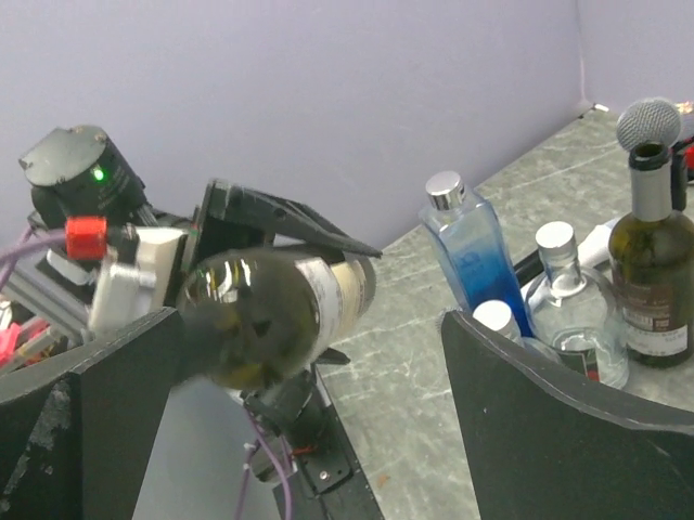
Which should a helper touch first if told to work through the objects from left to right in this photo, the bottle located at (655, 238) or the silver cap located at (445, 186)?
the silver cap
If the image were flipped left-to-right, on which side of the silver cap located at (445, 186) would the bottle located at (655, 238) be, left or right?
left
